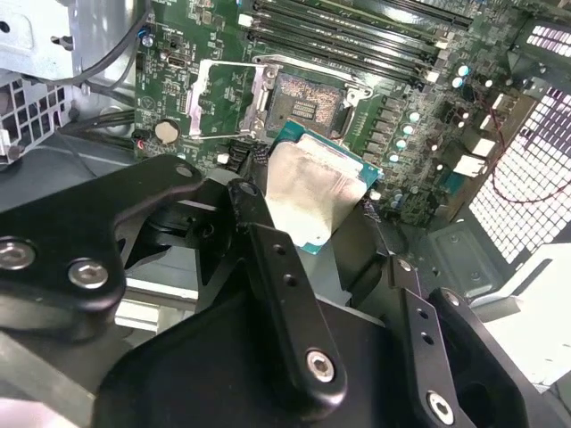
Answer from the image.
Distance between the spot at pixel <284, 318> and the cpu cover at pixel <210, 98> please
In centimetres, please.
I'd say 26.9 cm.

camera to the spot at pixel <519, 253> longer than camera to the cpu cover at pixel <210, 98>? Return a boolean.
false

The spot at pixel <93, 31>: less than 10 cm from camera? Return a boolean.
false

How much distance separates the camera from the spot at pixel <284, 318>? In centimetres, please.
Somewhere near 6.8 cm.

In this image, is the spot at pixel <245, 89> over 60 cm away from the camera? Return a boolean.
false

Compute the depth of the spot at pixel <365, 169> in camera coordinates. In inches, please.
Around 5.6 in.

